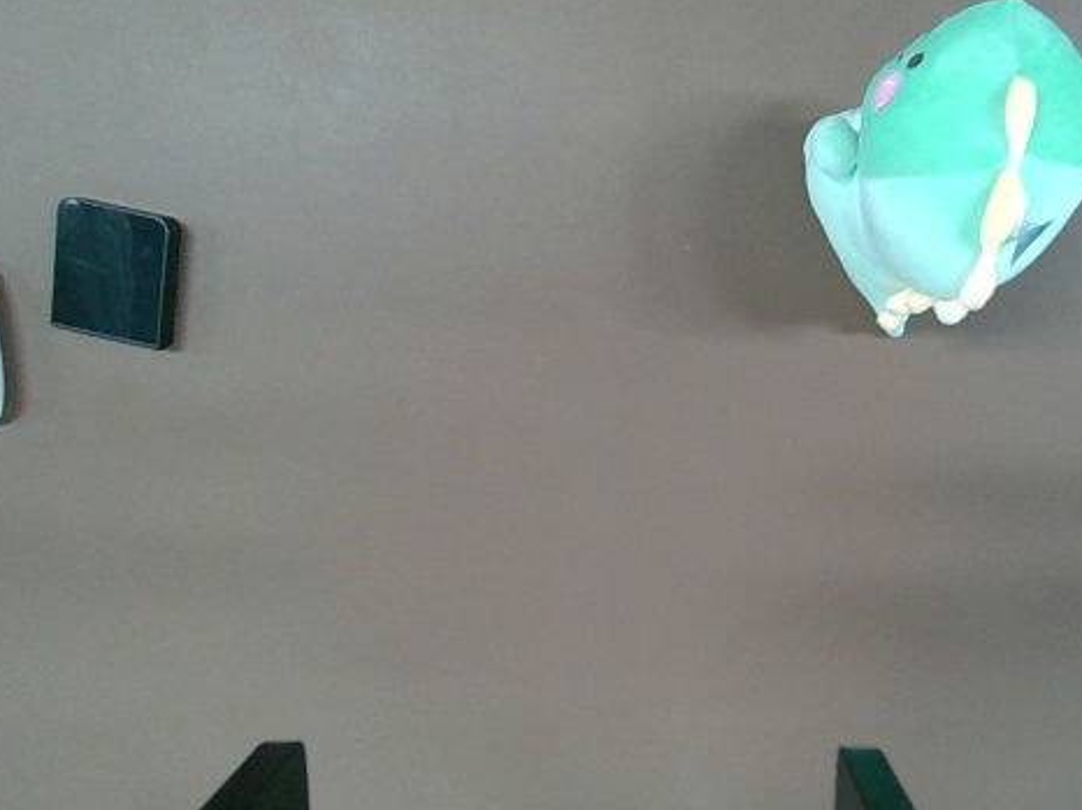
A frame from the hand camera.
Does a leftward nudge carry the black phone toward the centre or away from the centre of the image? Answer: away from the centre
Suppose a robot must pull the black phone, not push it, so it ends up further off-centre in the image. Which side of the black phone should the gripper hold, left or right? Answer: left
